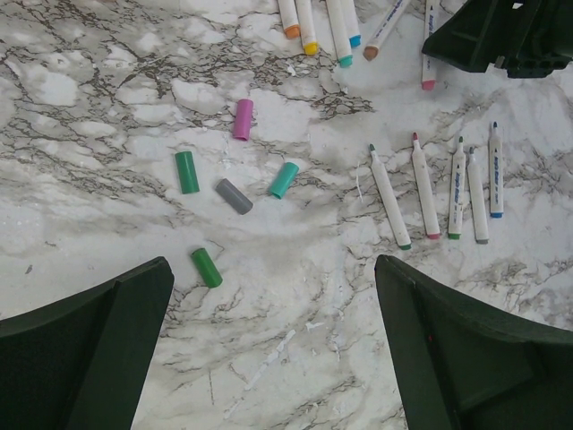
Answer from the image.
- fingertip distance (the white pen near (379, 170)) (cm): 21.6
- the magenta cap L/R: left
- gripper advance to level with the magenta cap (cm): 14.4
